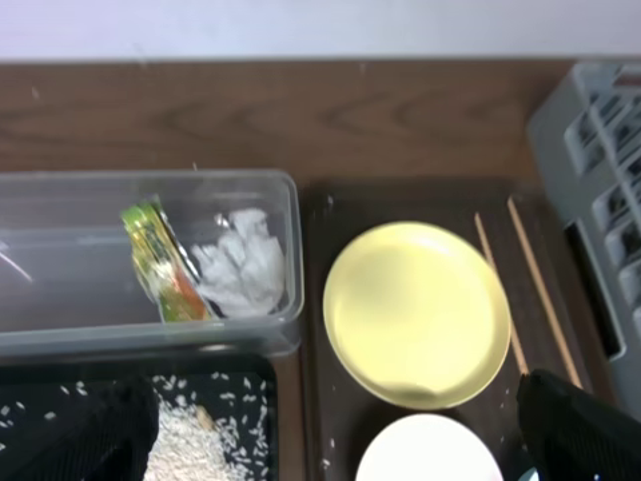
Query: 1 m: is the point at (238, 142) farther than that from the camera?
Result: no
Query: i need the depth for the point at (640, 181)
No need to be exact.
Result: About 0.51 m from the camera.
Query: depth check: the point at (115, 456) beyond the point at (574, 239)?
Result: no
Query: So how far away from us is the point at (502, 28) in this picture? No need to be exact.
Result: Estimated at 0.56 m.
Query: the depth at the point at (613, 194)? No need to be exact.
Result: It's roughly 0.42 m from the lens.
